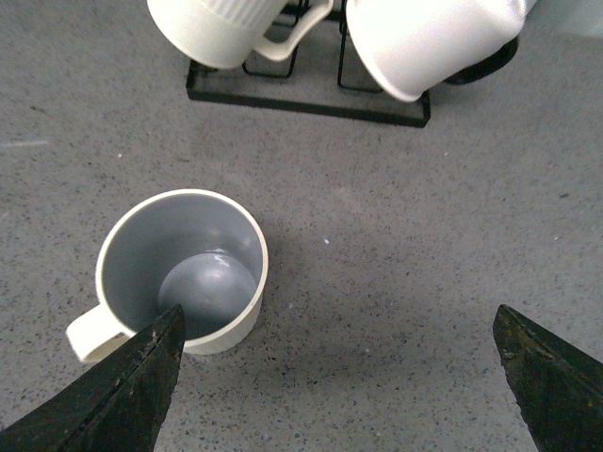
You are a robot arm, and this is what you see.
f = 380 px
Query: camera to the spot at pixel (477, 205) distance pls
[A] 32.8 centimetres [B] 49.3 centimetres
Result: [A]
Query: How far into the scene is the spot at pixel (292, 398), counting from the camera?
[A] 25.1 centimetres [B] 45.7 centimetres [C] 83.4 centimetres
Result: [A]
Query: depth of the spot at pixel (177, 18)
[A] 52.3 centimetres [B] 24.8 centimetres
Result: [B]
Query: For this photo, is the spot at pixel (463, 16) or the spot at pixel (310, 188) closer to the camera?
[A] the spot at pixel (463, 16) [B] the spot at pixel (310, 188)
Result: [A]
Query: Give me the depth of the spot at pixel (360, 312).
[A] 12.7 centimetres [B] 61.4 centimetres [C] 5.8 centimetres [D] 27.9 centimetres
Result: [D]
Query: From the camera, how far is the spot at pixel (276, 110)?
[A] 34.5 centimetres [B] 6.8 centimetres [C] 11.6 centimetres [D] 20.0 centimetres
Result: [A]
